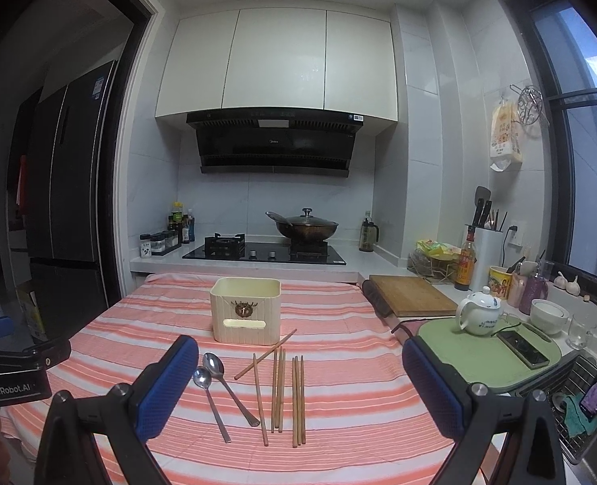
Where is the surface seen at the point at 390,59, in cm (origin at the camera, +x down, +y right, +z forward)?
(-102.3, 49.8, 101.8)

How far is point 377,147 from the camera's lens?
4.644 feet

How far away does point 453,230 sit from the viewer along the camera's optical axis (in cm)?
94.3

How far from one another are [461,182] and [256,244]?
1129 mm

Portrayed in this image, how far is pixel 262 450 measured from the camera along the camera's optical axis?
25.3cm

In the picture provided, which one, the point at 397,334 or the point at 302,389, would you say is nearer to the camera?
the point at 302,389

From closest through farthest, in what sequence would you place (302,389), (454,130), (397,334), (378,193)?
(302,389) → (397,334) → (454,130) → (378,193)

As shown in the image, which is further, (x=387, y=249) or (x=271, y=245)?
(x=271, y=245)

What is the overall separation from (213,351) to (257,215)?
1110 millimetres

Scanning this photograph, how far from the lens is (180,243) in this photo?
1.33m

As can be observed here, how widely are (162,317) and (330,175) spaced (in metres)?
1.19

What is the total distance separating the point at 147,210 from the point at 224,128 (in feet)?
1.95

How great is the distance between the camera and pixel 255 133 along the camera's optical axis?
4.077ft

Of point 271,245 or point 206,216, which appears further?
point 206,216

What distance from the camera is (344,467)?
0.22 m

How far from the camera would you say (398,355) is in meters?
0.49

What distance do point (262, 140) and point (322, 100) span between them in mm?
398

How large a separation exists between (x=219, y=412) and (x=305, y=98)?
123.4 cm

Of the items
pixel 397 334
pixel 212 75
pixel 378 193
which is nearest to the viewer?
pixel 397 334

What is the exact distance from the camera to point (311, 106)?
41.90 inches

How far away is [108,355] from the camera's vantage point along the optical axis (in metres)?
0.40

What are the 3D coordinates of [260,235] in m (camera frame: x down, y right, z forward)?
(-0.044, -0.239, 1.543)

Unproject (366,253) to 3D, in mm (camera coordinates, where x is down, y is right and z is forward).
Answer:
(61, 388, 1367)
